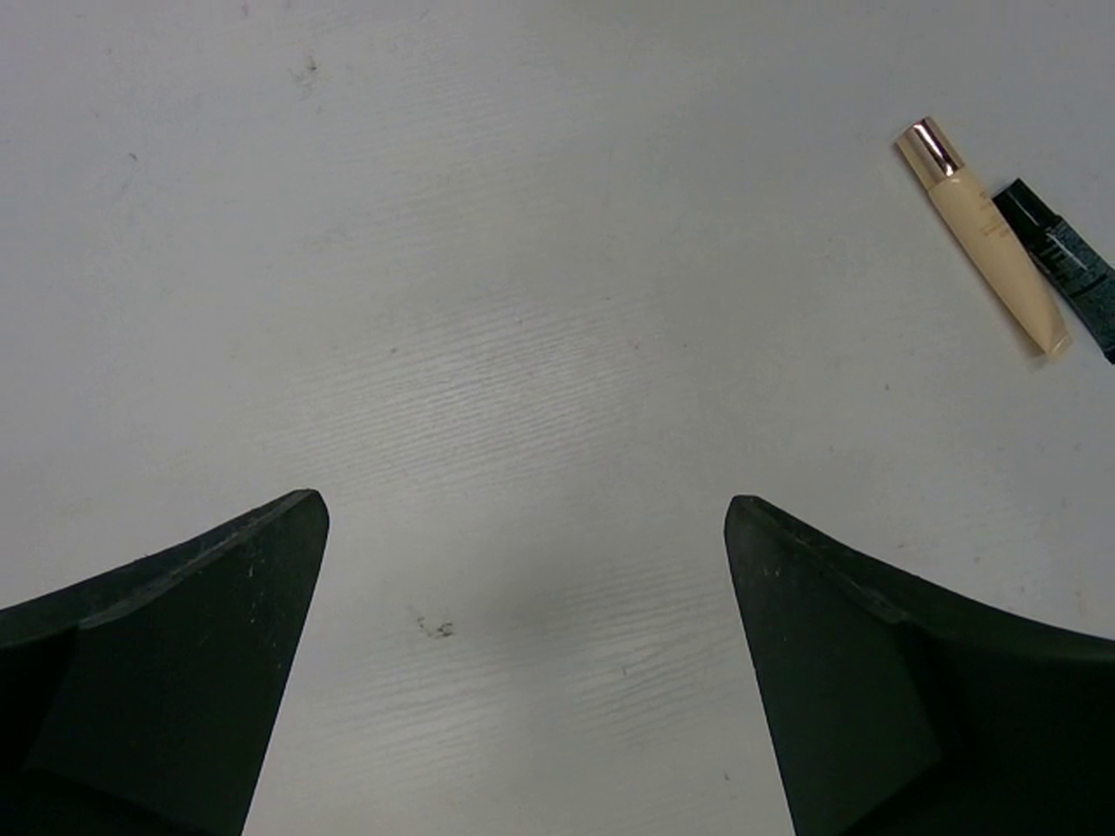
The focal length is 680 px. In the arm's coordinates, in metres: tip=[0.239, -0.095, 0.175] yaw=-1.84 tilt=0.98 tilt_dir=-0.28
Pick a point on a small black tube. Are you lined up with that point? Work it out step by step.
Small black tube: pixel (1074, 269)
Where the gripper would land if it went straight down: (532, 502)
Offset right in the image ≈ 0.244 m
Offset up in the image ≈ 0.105 m
Image right, in the arm's axes = (cos(yaw), sin(yaw)) = (cos(-1.84), sin(-1.84)) = (-0.266, -0.964)
Image up, in the arm's axes = (-sin(yaw), cos(yaw)) = (0.964, -0.266)
Move = offset right * image right + offset up * image up = 0.244 * (-0.266, -0.964) + 0.105 * (0.964, -0.266) = (0.036, -0.263) m
Goal = tip + move = (0.239, -0.095) + (0.036, -0.263) = (0.275, -0.358) m
Distance to move = sqrt(0.036^2 + (-0.263)^2) = 0.265 m
Lined up (within 0.02 m)? 0.265 >= 0.02, so no
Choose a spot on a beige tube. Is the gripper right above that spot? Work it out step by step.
Beige tube: pixel (959, 192)
Where the gripper would land if it went straight down: (532, 502)
Offset right in the image ≈ 0.193 m
Offset up in the image ≈ 0.139 m
Image right, in the arm's axes = (cos(yaw), sin(yaw)) = (cos(-1.84), sin(-1.84)) = (-0.266, -0.964)
Image up, in the arm's axes = (-sin(yaw), cos(yaw)) = (0.964, -0.266)
Move = offset right * image right + offset up * image up = 0.193 * (-0.266, -0.964) + 0.139 * (0.964, -0.266) = (0.083, -0.223) m
Goal = tip + move = (0.239, -0.095) + (0.083, -0.223) = (0.322, -0.318) m
Distance to move = sqrt(0.083^2 + (-0.223)^2) = 0.238 m
Lined up (within 0.02 m)? 0.238 >= 0.02, so no
